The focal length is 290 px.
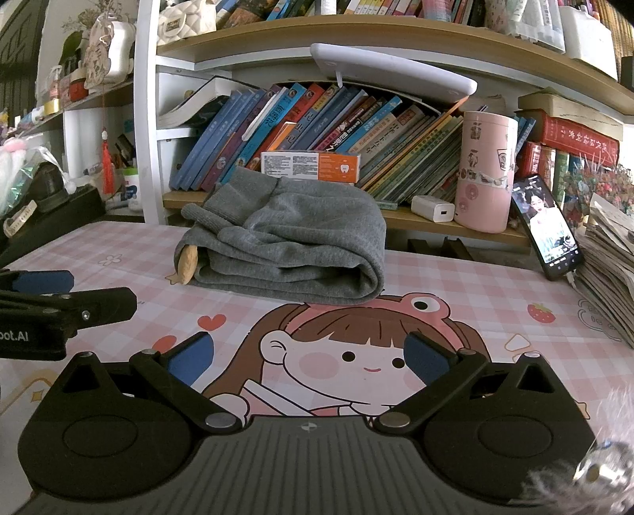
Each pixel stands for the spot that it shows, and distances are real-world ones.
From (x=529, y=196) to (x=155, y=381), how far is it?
19.10 inches

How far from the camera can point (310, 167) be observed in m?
0.409

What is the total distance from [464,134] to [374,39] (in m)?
0.202

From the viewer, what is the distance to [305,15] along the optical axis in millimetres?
363

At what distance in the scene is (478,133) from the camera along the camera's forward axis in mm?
310

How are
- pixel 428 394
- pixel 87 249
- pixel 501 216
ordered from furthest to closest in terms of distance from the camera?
pixel 87 249 > pixel 501 216 > pixel 428 394

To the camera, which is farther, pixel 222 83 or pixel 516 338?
pixel 222 83

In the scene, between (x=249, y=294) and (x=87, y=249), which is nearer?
(x=249, y=294)

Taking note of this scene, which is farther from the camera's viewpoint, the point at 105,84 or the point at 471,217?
the point at 105,84

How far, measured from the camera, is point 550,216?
0.323m

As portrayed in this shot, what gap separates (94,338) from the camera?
0.676ft

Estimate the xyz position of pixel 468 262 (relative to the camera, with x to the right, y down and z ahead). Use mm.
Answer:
(214, -1, 354)

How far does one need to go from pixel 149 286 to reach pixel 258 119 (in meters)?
0.323

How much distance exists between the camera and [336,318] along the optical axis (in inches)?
9.83

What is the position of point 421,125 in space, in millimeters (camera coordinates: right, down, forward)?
(176, -212, 396)

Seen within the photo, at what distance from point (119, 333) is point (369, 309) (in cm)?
22.6

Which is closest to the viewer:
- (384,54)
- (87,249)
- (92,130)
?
(384,54)

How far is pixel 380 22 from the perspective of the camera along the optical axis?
286 mm

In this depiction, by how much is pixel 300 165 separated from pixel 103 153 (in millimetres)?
442

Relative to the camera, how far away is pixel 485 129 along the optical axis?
0.301m

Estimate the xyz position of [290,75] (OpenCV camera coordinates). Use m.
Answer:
(-0.036, -0.402, 0.542)

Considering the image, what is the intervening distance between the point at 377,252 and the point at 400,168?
23.9cm

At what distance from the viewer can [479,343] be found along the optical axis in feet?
0.698
